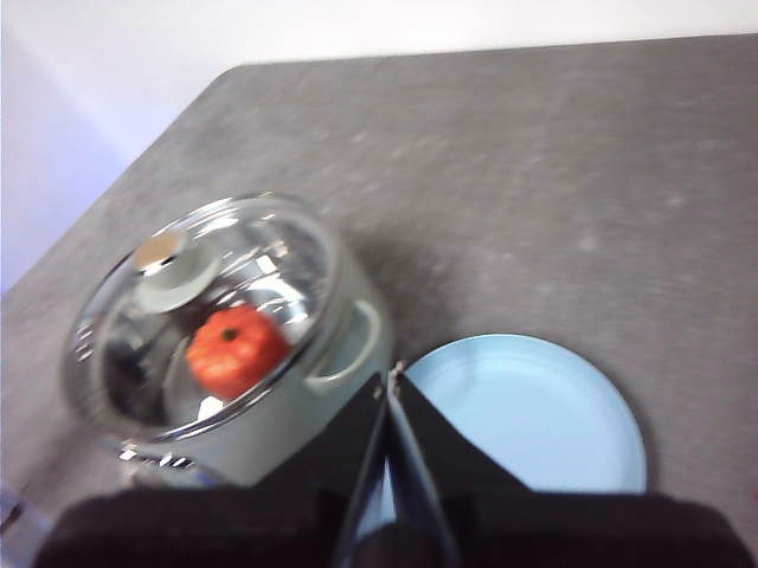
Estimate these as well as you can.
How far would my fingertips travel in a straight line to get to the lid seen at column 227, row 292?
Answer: About 42.3 centimetres.
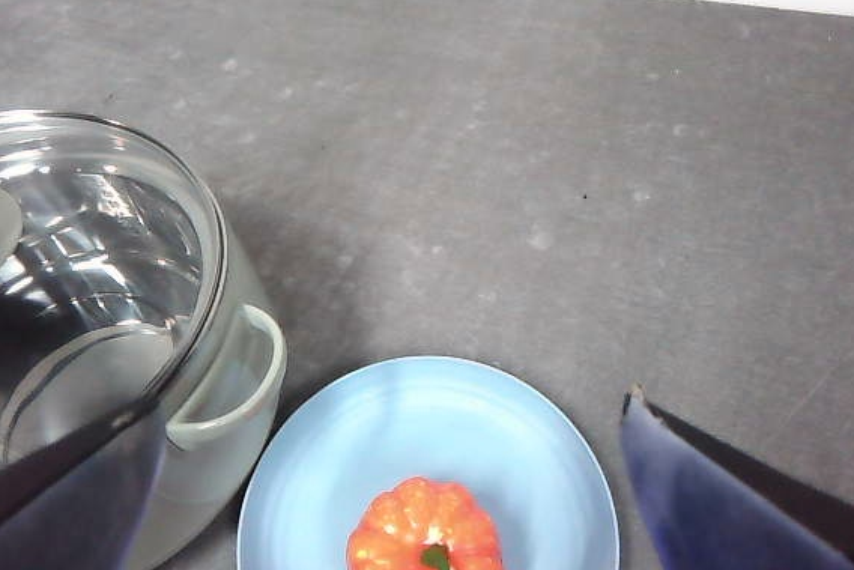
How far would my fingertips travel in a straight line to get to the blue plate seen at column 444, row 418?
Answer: About 29.0 centimetres.
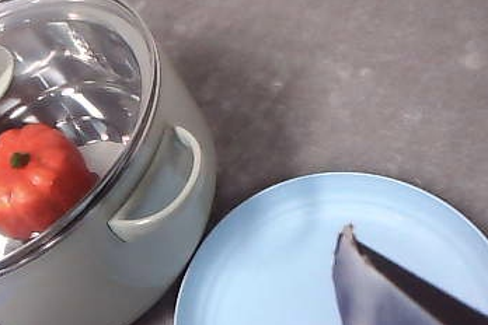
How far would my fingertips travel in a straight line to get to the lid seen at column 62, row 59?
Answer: About 38.2 centimetres.
